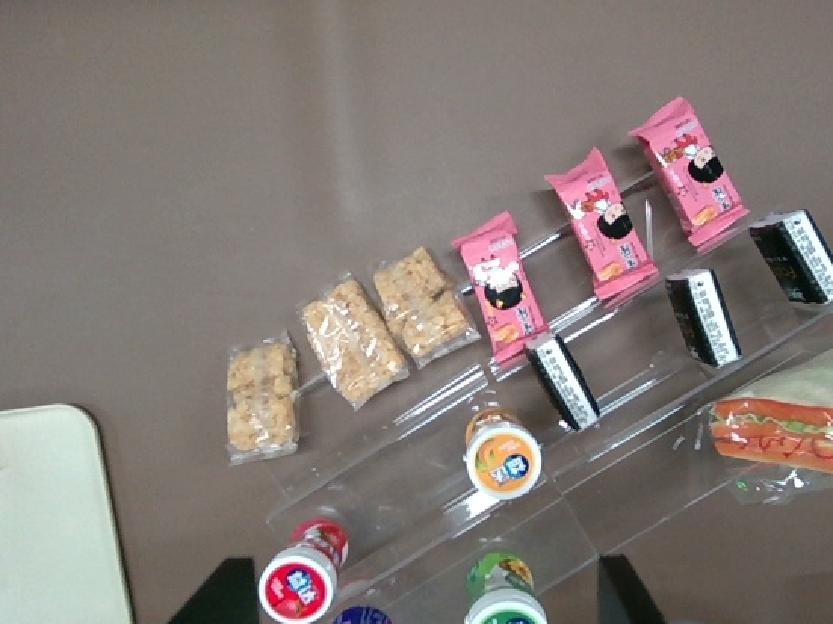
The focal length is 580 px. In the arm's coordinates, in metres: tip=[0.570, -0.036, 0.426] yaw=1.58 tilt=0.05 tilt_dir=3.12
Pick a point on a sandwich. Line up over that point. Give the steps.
Sandwich: pixel (830, 414)
Where the gripper would land: (461, 382)
Gap right in the image: about 0.227 m
Gap up in the image: about 0.002 m
Image right, in the arm's axes = (cos(yaw), sin(yaw)) = (cos(1.58), sin(1.58)) = (-0.009, 1.000)
Image up, in the arm's axes = (-sin(yaw), cos(yaw)) = (-1.000, -0.009)
Move = gap right * image right + gap up * image up = 0.227 * (-0.009, 1.000) + 0.002 * (-1.000, -0.009) = (-0.004, 0.227) m
New position = tip + move = (0.570, -0.036) + (-0.004, 0.227) = (0.566, 0.191) m
Length of the move = sqrt((-0.004)^2 + 0.227^2) = 0.227 m
Lined up before the move (within 0.02 m)? 0.227 >= 0.02, so no
